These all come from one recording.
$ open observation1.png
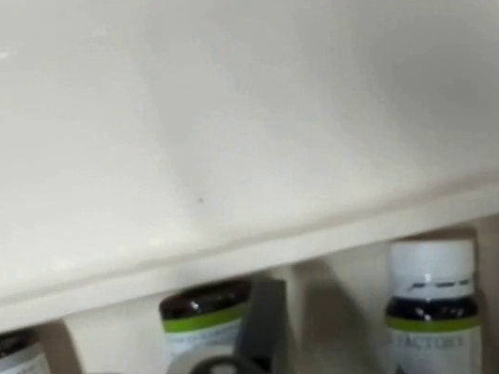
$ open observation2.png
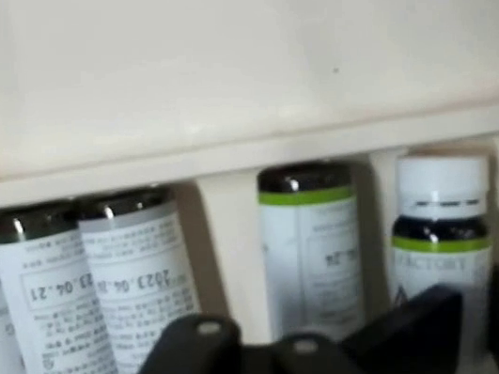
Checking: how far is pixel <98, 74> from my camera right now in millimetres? 191 millimetres
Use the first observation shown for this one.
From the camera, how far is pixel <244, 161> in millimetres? 185 millimetres
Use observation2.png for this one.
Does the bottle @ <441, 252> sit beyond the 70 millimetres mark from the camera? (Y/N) Y
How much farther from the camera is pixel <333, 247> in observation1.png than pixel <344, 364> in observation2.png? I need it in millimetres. 59 millimetres
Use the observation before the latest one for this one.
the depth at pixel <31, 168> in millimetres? 190 millimetres
